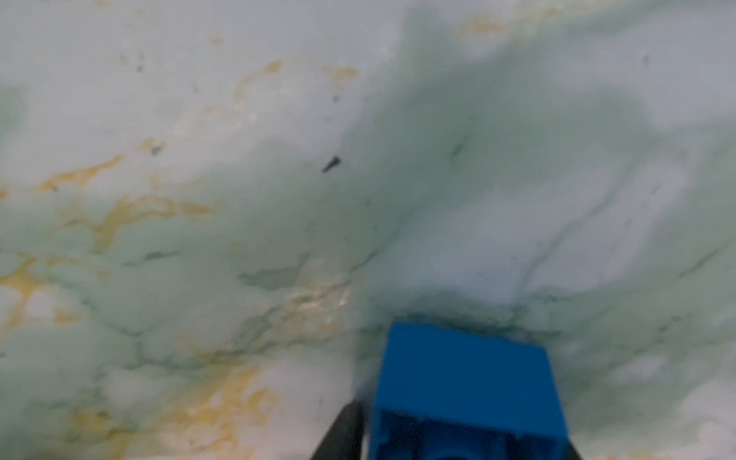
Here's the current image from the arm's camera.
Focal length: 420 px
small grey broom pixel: not in view
measured depth of the point at [545, 449]: 7.0 centimeters
